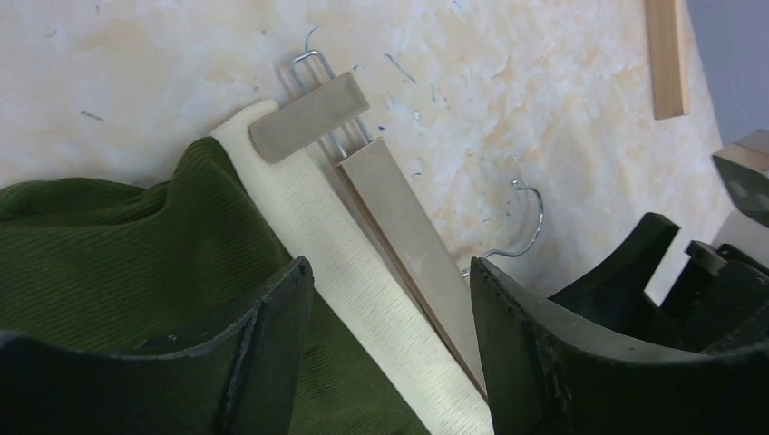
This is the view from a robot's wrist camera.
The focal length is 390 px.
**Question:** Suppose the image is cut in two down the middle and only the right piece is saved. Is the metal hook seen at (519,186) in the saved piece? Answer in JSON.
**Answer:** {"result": "yes"}

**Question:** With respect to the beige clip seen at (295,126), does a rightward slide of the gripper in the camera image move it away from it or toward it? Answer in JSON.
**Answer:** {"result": "away from it"}

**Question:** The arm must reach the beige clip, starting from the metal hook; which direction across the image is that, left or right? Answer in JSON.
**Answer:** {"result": "left"}

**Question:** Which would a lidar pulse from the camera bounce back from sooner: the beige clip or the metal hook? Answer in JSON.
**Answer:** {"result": "the beige clip"}

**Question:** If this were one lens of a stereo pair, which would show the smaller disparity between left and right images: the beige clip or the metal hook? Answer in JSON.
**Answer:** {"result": "the metal hook"}

